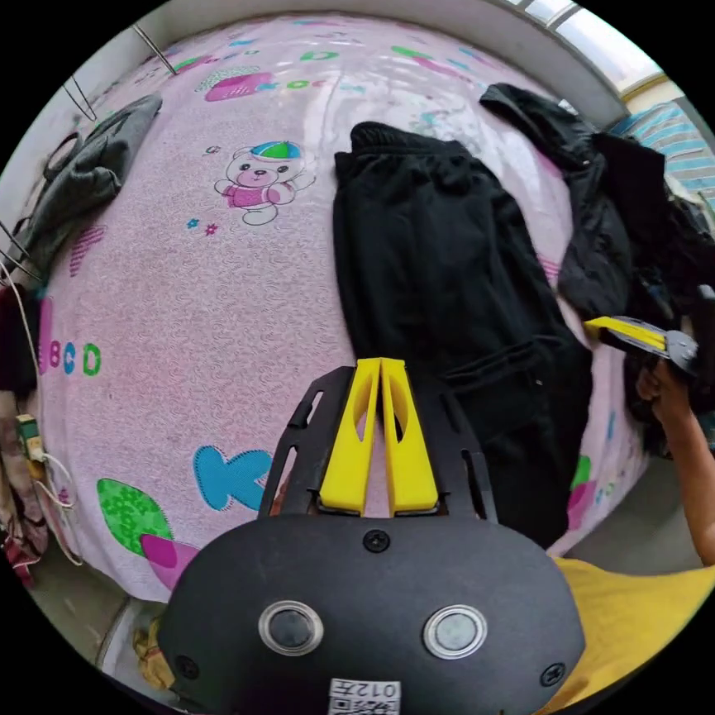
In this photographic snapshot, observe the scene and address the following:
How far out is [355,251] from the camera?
0.631 feet

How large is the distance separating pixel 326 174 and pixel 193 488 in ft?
1.160

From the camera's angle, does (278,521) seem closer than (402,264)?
Yes

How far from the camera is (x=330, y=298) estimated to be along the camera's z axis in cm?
20.5

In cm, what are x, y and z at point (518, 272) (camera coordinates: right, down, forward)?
(18.8, -10.2, 22.2)

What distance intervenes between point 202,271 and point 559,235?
1.660 ft

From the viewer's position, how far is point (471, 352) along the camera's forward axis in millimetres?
202

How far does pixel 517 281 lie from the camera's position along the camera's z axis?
0.225 m

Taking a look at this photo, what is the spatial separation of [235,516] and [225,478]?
0.145ft

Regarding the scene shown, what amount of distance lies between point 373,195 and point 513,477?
336mm

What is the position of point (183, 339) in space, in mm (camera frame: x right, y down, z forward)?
(-163, -18, 181)

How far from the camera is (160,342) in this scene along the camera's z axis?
177 mm

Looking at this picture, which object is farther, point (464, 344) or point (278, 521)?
point (464, 344)

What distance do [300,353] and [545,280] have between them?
1.004 ft

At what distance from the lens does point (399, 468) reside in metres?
0.068

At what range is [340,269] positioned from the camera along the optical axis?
0.659ft

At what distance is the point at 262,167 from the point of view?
19.8 cm

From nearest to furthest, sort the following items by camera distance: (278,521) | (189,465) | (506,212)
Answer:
(278,521) < (189,465) < (506,212)

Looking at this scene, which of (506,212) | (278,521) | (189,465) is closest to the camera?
(278,521)

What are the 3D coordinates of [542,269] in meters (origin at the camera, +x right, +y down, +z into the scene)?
(0.236, -0.117, 0.227)

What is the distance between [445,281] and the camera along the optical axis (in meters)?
0.186

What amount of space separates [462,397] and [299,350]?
15.3cm
